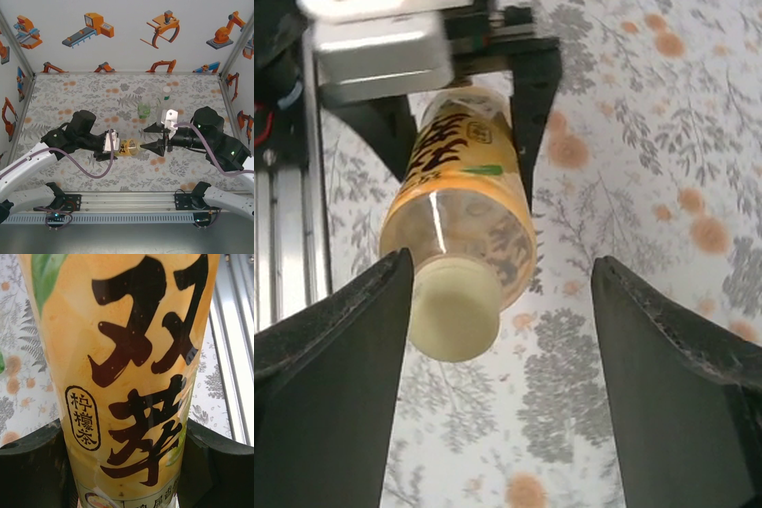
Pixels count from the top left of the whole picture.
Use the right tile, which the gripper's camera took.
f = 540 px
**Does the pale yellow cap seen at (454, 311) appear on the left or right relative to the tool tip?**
left

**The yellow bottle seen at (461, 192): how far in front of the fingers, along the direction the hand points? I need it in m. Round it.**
0.04 m

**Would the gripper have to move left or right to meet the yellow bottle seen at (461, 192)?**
left

